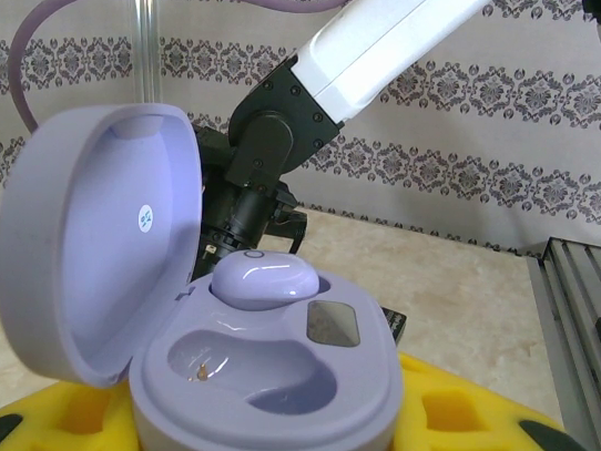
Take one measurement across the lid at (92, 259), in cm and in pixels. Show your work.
Actual size ≈ 3.6 cm
Opposite edges: (69, 380), (122, 105)
Size in the image = √((122 - 69)² + (380 - 105)²) = 280 px
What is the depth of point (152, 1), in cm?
78.1
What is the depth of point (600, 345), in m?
0.44
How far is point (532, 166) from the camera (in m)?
0.63
